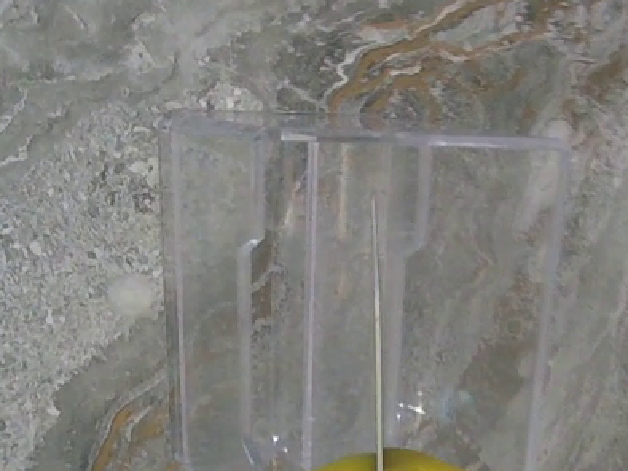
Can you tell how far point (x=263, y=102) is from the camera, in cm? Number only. 17.6
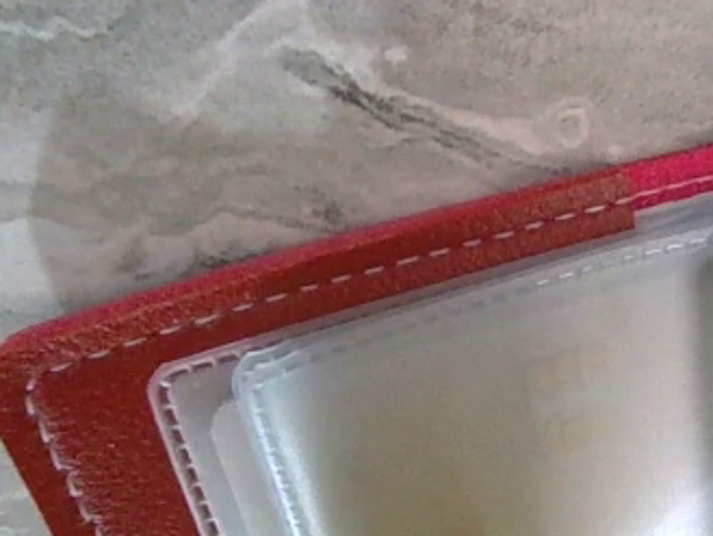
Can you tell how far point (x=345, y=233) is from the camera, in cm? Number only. 7.7
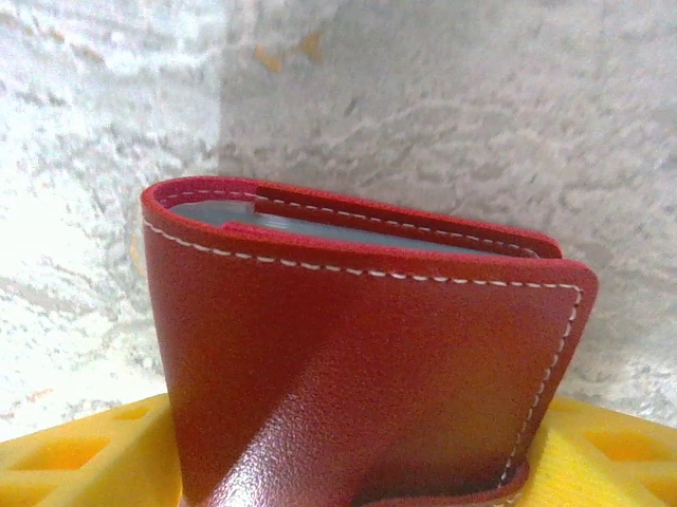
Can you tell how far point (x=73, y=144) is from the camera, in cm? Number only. 7.8
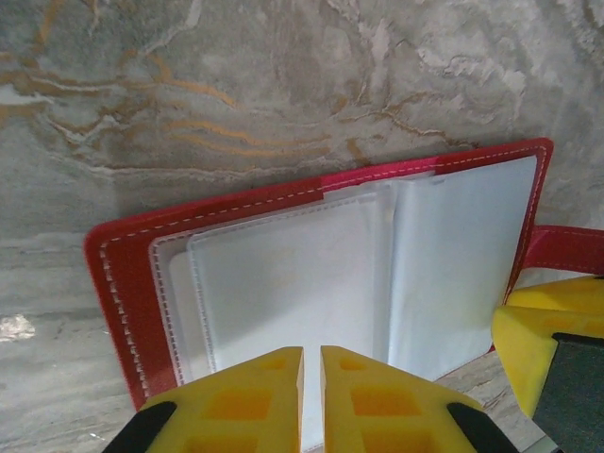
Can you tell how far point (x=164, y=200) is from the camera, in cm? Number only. 8.7
